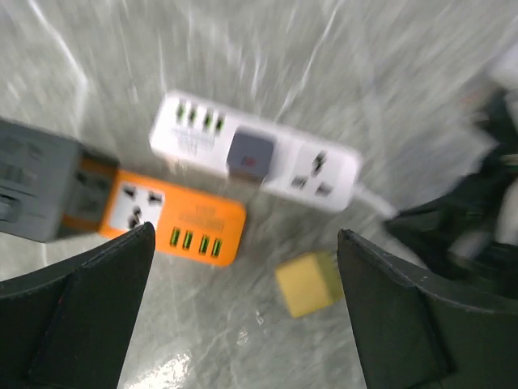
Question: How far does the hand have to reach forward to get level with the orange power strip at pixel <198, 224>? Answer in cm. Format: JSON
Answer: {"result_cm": 5.2}

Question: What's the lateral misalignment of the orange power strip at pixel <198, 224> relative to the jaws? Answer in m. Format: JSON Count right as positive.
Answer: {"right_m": -0.039}

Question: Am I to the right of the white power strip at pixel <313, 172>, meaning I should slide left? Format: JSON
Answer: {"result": false}

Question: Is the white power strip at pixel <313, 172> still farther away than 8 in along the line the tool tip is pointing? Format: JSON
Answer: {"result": false}

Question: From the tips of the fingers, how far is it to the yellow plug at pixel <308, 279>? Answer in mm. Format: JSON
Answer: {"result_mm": 113}

